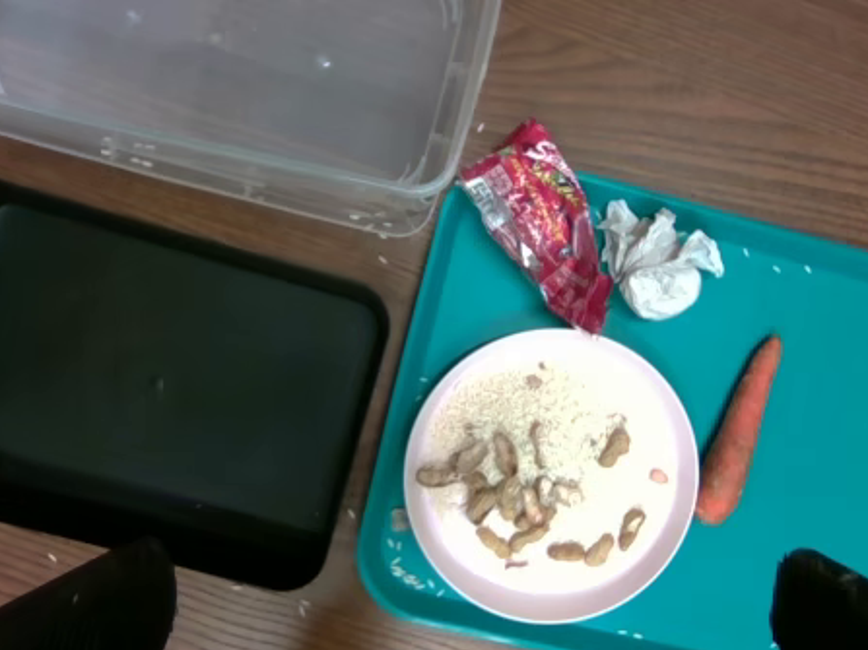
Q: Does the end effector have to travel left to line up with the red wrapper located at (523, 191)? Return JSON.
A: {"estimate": false}
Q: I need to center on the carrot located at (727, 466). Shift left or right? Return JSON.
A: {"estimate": "right"}
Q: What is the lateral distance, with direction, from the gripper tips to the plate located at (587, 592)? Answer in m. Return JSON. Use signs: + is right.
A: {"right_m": 0.072}
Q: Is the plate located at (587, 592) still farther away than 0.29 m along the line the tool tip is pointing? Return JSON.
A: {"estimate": false}
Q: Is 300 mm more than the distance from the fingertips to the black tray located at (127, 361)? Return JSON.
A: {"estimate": false}
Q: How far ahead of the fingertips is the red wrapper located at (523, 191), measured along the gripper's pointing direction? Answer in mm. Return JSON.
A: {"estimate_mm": 317}
